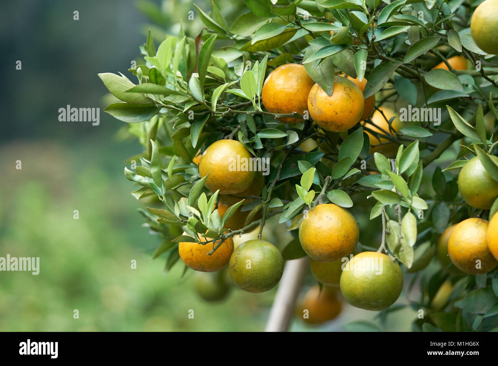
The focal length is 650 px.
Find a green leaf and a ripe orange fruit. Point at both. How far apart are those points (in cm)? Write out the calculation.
Green leaf: pixel (270, 41), depth ≈ 69.6 cm
Ripe orange fruit: pixel (371, 281), depth ≈ 64.5 cm
Offset across the image ≈ 26.9 cm
Depth offset = 69.6 − 64.5 = 5.1 cm
Distance = √(offset across the image² + depth offset²) = √(26.9² + 5.1²) = 27.4 cm
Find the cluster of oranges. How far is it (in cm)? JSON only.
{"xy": [315, 98], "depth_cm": 67.7}
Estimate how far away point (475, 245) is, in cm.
67.0
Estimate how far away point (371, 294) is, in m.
0.646
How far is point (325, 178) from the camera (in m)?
0.746
